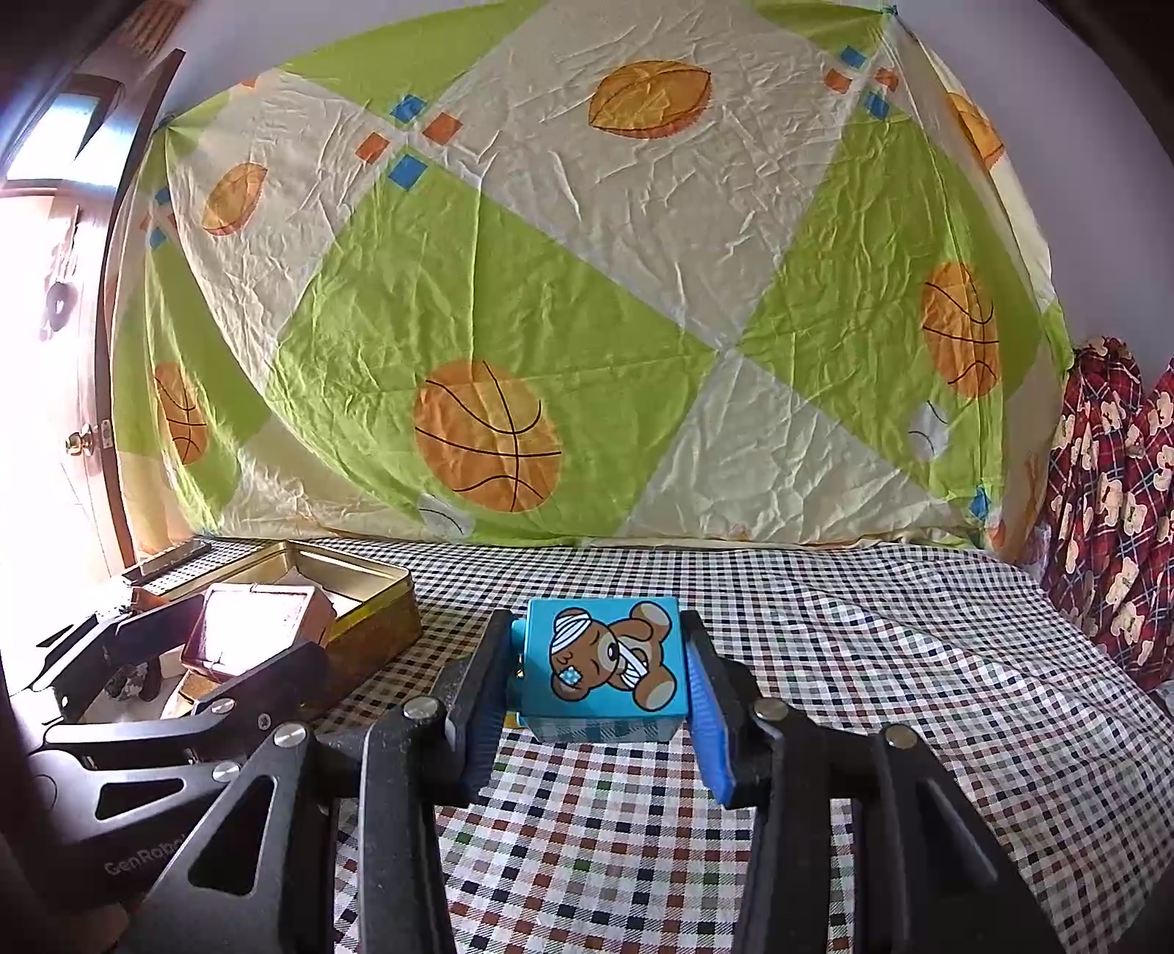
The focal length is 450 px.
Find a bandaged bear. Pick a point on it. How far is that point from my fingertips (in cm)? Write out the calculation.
Where the fingertips would meet: at (595, 629), depth ~ 12.9 cm
Bandaged bear: at (621, 654), depth ~ 10.0 cm
Forward = object depth - fingertip depth = 10.0 - 12.9 = -2.9 cm
Right of the fingertips ~ 0.6 cm
Down from the fingertips ~ -0.2 cm
Straight-line distance = sqrt(forward**2 + right**2 + down**2) = sqrt((-2.9)**2 + 0.6**2 + (-0.2)**2) = 3.0 cm
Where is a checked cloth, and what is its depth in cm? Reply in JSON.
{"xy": [585, 846], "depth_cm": 15.3}
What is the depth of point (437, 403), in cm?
43.0
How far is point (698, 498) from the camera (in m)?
0.443
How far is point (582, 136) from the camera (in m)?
0.345
